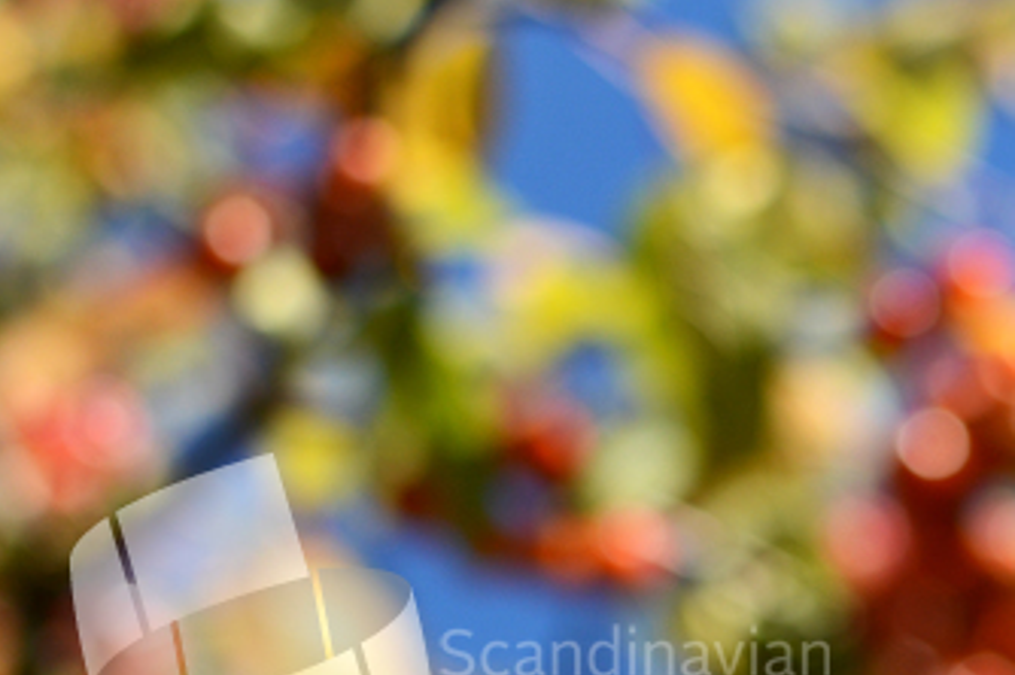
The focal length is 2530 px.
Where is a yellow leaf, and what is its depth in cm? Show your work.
Location: (703, 95)
Endpoints: (639, 53), (767, 141)
Size in pixels = sqrt((767 - 639)^2 + (141 - 53)^2) = 155 px
Actual size ≈ 3.0 cm
Depth = focal length * actual size / size in pixels = 2530 * 3.0 / 155 = 49.0 cm
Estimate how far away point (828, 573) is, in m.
0.45
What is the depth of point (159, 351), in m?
0.58
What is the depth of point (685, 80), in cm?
48.0
